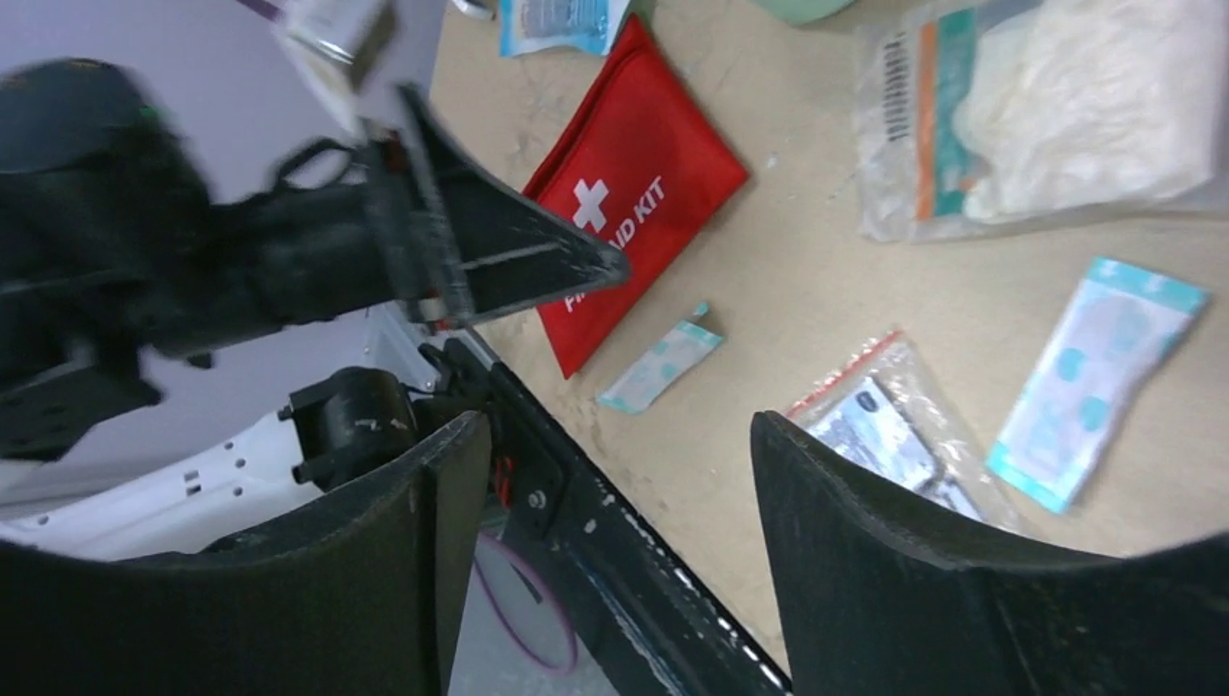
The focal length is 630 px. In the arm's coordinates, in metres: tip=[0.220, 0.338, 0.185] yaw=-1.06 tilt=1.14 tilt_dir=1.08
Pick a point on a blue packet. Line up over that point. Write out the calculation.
Blue packet: pixel (1132, 311)
Spot straight below the gripper: (937, 388)
Offset right in the image ~ 0.065 m
Offset up in the image ~ 0.030 m
Image right, in the arm's axes = (cos(yaw), sin(yaw)) = (cos(-1.06), sin(-1.06)) = (0.489, -0.872)
Image up, in the arm's axes = (-sin(yaw), cos(yaw)) = (0.872, 0.489)
Move = offset right * image right + offset up * image up = 0.065 * (0.489, -0.872) + 0.030 * (0.872, 0.489) = (0.058, -0.042) m
Target = tip + move = (0.220, 0.338) + (0.058, -0.042) = (0.278, 0.296) m
Distance to move = sqrt(0.058**2 + (-0.042)**2) = 0.072 m
Lined up before moving (within 0.02 m)? 0.072 >= 0.02, so no
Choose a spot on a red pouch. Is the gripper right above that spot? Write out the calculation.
Red pouch: pixel (638, 174)
Spot straight below the gripper: (937, 388)
Offset right in the image ~ -0.158 m
Offset up in the image ~ 0.116 m
Image right, in the arm's axes = (cos(yaw), sin(yaw)) = (cos(-1.06), sin(-1.06)) = (0.489, -0.872)
Image up, in the arm's axes = (-sin(yaw), cos(yaw)) = (0.872, 0.489)
Move = offset right * image right + offset up * image up = -0.158 * (0.489, -0.872) + 0.116 * (0.872, 0.489) = (0.024, 0.195) m
Target = tip + move = (0.220, 0.338) + (0.024, 0.195) = (0.244, 0.533) m
Distance to move = sqrt(0.024**2 + 0.195**2) = 0.196 m
Lined up (within 0.02 m)? 0.196 >= 0.02, so no
